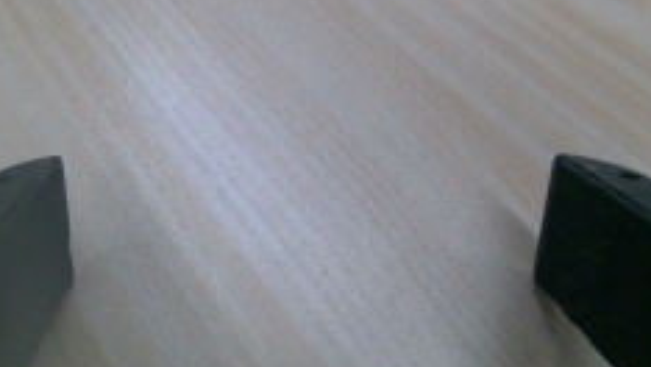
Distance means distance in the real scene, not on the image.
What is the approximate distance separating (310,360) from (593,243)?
1.77 inches

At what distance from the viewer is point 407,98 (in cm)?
12.2

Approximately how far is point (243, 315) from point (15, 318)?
0.038m

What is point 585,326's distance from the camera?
90 mm

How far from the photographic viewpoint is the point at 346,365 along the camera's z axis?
3.87 inches

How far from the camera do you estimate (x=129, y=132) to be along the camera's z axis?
11.2 centimetres

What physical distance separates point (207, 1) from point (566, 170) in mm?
82

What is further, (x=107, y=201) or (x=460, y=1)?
(x=460, y=1)

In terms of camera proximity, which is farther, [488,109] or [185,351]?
[488,109]

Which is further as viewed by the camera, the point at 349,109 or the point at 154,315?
the point at 349,109

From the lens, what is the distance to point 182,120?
0.377 feet

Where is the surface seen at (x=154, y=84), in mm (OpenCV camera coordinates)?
(-34, -20, 118)

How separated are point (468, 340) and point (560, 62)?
6.2 centimetres

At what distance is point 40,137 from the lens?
0.361 feet

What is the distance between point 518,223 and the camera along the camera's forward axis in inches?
4.43

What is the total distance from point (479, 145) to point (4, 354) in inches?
3.47

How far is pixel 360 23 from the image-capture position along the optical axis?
129mm

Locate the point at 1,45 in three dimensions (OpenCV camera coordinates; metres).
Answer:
(-0.068, -0.029, 0.118)

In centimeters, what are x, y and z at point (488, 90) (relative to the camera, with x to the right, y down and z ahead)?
(3.2, -1.9, 12.5)

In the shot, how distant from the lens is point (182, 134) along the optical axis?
0.372 ft
